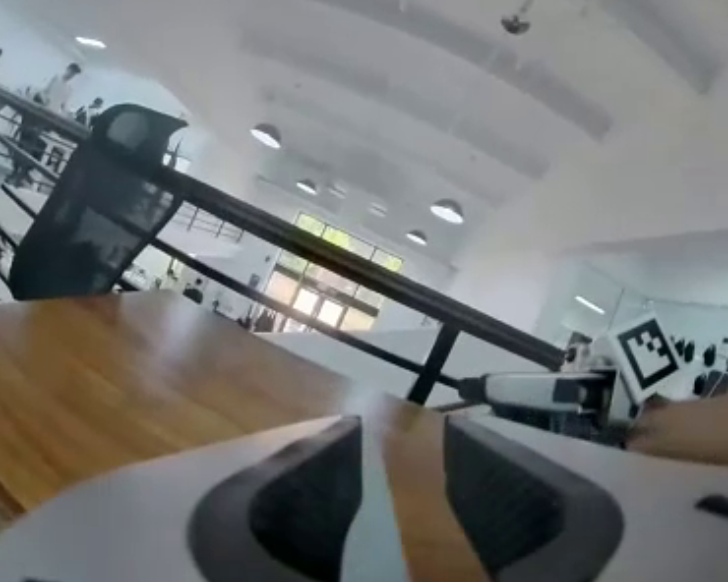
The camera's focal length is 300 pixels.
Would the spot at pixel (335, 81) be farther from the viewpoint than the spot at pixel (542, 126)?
Yes
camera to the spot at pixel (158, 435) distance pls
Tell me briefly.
0.28 m from the camera.
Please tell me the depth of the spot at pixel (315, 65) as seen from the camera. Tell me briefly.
The spot at pixel (315, 65) sits about 3.86 m away.
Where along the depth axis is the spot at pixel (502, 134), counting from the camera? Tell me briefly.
Maybe 3.60 m.
